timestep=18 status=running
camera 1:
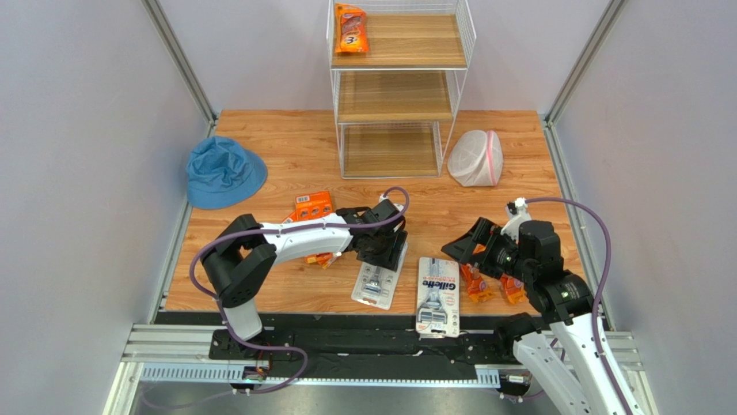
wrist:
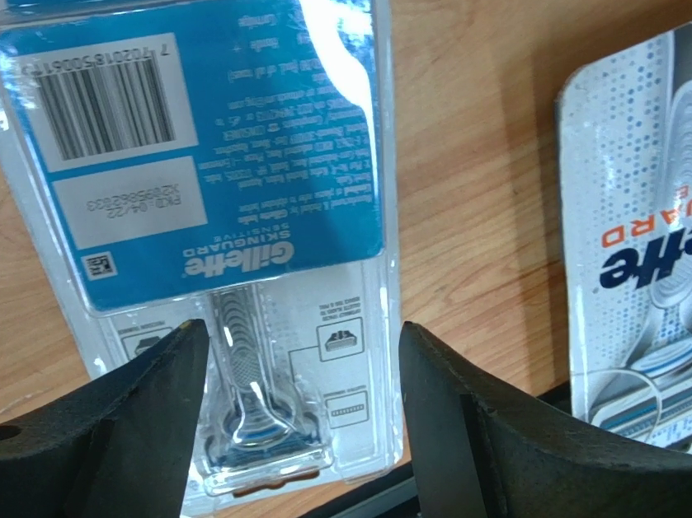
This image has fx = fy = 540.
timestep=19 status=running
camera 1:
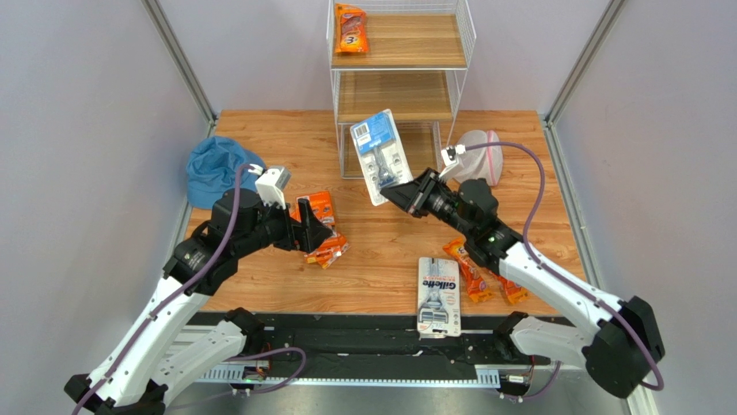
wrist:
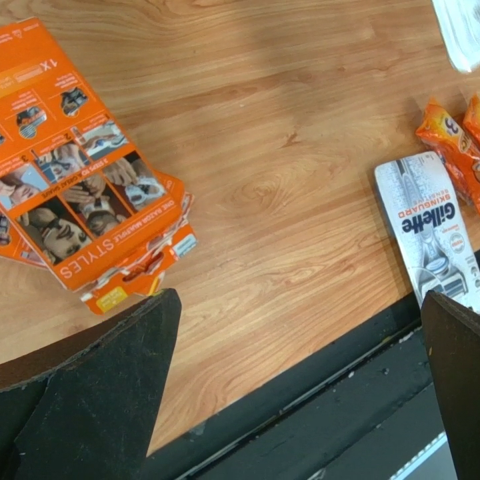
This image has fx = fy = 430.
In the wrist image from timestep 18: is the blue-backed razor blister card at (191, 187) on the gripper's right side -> no
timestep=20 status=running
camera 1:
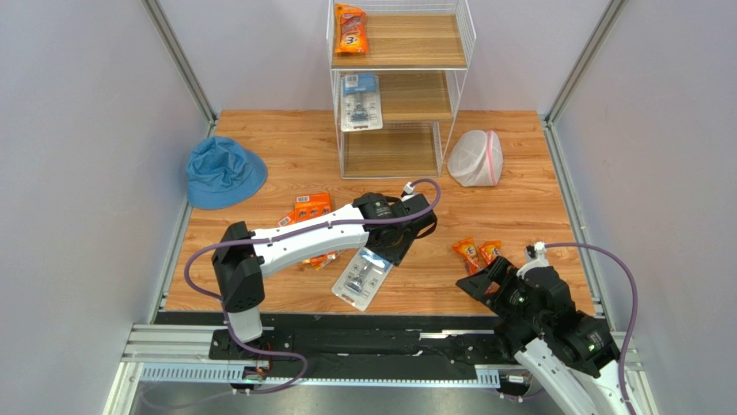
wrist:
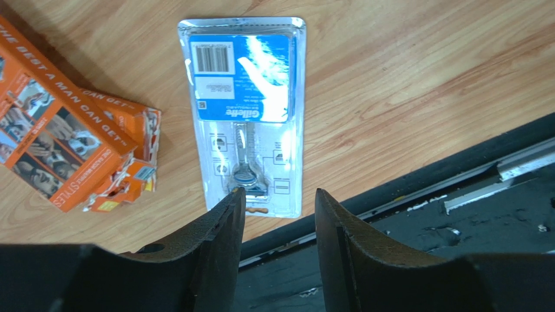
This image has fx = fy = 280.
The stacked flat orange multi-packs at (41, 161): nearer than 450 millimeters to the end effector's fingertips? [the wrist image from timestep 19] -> yes
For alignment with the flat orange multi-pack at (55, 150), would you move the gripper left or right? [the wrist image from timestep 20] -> left
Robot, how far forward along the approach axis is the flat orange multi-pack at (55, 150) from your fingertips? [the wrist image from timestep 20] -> about 74 millimeters
